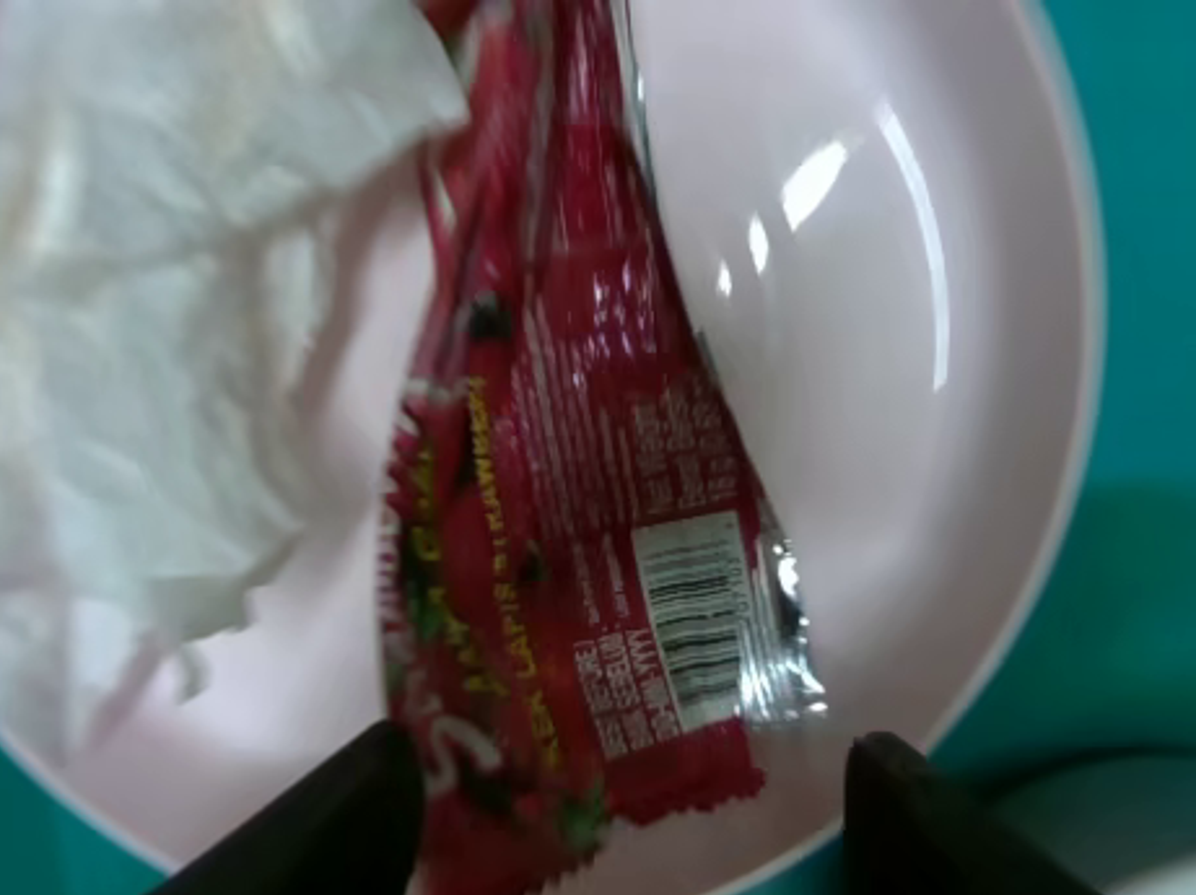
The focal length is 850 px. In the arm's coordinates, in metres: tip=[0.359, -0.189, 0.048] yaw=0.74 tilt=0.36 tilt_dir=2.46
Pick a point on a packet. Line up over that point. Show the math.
Packet: at (592, 605)
Where the gripper would land: (646, 664)
Gap right in the picture ≈ -0.008 m
Gap up in the picture ≈ 0.010 m
Picture right, in the arm's axes = (cos(yaw), sin(yaw)) = (cos(0.74), sin(0.74)) = (0.738, 0.674)
Picture up, in the arm's axes = (-sin(yaw), cos(yaw)) = (-0.674, 0.738)
Move = gap right × picture right + gap up × picture up = -0.008 × (0.738, 0.674) + 0.010 × (-0.674, 0.738) = (-0.013, 0.002) m
New position = tip + move = (0.359, -0.189) + (-0.013, 0.002) = (0.346, -0.187) m
Distance to move = √((-0.013)² + 0.002²) = 0.013 m
Lined up already (within 0.02 m)? 0.013 < 0.02, so yes
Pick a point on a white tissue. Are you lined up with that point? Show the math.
White tissue: at (201, 120)
Where the gripper would land: (646, 664)
Gap right in the picture ≈ -0.059 m
Gap up in the picture ≈ 0.079 m
Picture right, in the arm's axes = (cos(yaw), sin(yaw)) = (cos(0.74), sin(0.74)) = (0.738, 0.674)
Picture up, in the arm's axes = (-sin(yaw), cos(yaw)) = (-0.674, 0.738)
Move = gap right × picture right + gap up × picture up = -0.059 × (0.738, 0.674) + 0.079 × (-0.674, 0.738) = (-0.097, 0.019) m
New position = tip + move = (0.359, -0.189) + (-0.097, 0.019) = (0.262, -0.170) m
Distance to move = √((-0.097)² + 0.019²) = 0.099 m
Lined up (within 0.02 m)? 0.099 ≥ 0.02, so no
